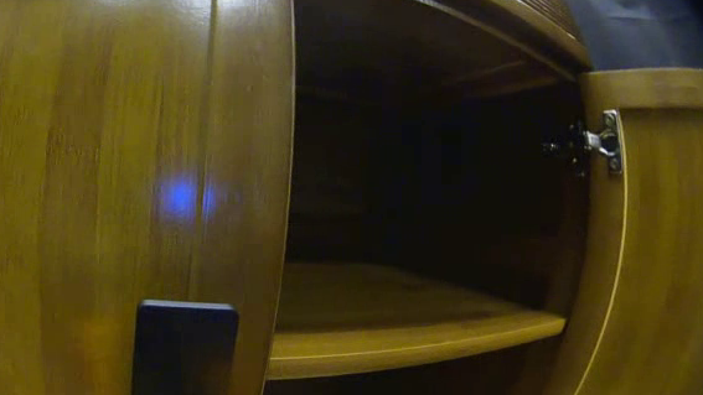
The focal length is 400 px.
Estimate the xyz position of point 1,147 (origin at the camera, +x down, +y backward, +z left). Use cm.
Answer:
(-2.3, -9.0, 11.0)

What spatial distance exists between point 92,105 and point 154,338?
0.292 ft

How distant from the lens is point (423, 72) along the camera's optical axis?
343mm

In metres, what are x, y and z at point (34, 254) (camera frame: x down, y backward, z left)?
(0.020, -0.095, 0.101)

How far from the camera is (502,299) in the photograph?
32.6cm

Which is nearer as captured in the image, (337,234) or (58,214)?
(58,214)

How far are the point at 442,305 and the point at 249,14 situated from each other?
0.243 m

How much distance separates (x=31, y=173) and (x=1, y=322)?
0.207 feet

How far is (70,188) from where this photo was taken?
10.2 centimetres

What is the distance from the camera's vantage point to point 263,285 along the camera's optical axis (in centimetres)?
13.4

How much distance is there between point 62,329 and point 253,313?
70mm

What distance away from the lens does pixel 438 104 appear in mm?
434

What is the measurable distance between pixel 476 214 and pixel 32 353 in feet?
1.246

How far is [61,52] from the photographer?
0.326 feet

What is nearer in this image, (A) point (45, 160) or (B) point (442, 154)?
(A) point (45, 160)

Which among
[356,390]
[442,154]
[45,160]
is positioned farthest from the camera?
[356,390]

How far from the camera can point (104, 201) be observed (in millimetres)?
108

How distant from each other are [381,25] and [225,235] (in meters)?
0.200

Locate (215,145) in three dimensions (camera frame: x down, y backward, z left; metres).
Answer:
(-0.021, -0.126, 0.045)

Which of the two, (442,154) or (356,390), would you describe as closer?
(442,154)

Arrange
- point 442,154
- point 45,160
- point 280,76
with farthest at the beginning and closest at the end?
point 442,154, point 280,76, point 45,160

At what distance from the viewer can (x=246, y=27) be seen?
0.132m

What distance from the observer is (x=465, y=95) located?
14.98 inches
